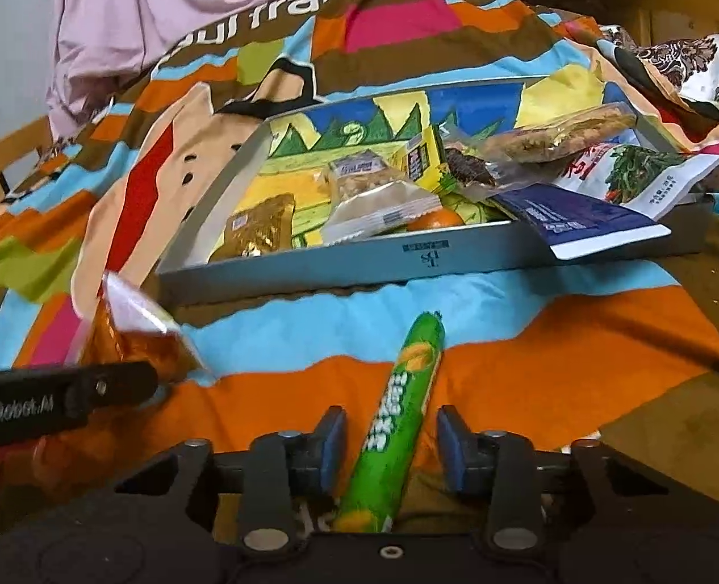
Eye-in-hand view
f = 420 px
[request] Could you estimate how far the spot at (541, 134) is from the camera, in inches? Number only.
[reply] 8.7
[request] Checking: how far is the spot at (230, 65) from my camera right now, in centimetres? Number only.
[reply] 48.9
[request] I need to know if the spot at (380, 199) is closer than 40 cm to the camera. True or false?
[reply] True
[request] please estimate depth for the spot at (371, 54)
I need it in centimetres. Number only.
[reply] 45.8
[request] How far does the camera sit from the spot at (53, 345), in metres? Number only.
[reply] 0.254
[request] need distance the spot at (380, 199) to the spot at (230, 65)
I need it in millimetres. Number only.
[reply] 422
